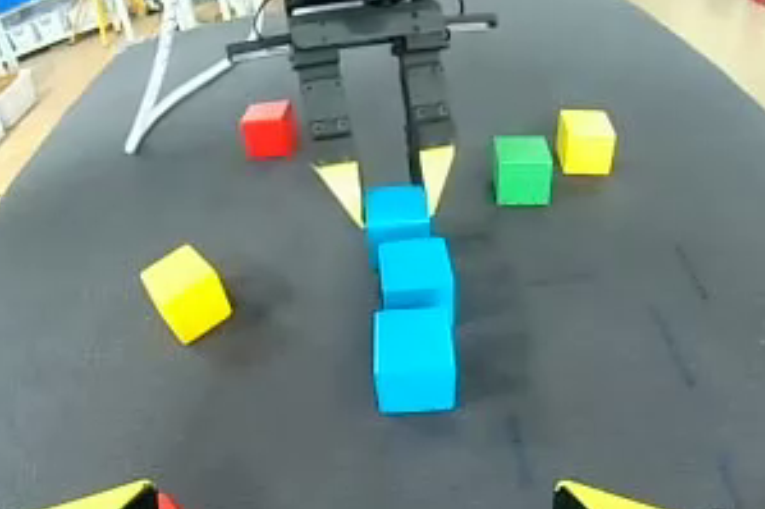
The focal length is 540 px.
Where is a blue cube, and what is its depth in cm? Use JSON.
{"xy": [413, 338], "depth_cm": 20.3}
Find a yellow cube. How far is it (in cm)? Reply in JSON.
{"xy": [185, 287], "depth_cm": 23.9}
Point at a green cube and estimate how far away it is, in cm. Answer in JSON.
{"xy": [525, 164], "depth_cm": 27.9}
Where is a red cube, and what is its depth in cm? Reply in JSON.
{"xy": [269, 121], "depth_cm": 34.4}
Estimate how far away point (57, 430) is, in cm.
22.5
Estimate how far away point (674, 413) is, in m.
0.198
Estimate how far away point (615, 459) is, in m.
0.189
